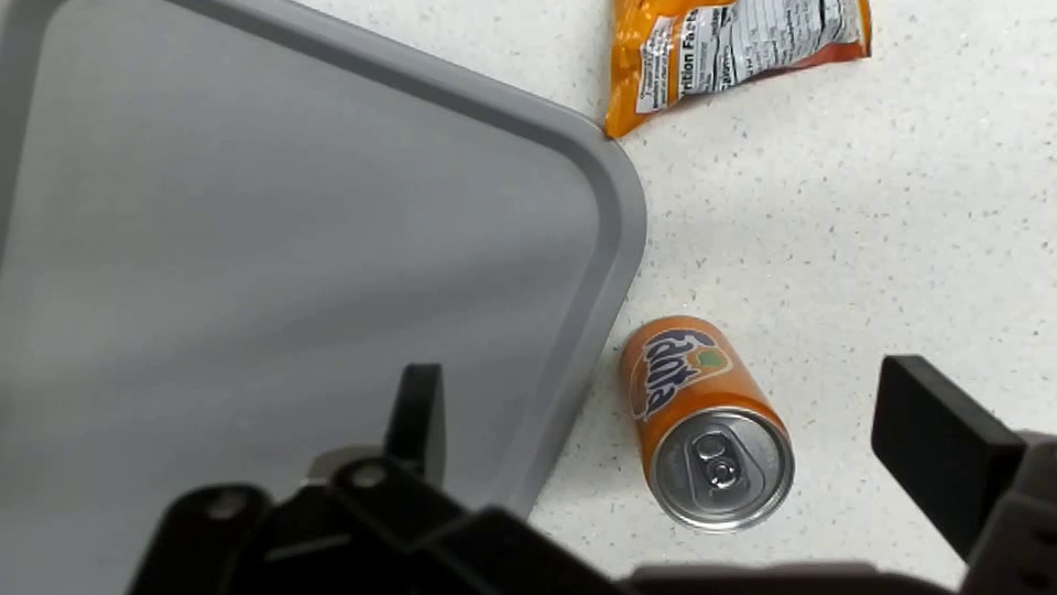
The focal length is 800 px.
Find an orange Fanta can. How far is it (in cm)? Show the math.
Position in the image: (696, 389)
Edge pixels: (639, 440), (770, 405)
Apparent span = √((770 - 639)² + (440 - 405)²) = 136 px
True span ≈ 5.0 cm
Depth = focal length · true span / apparent span = 800 · 5.0 / 136 = 29.4 cm
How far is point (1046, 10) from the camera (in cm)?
34.6
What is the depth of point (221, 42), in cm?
35.8
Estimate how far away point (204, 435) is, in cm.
41.7
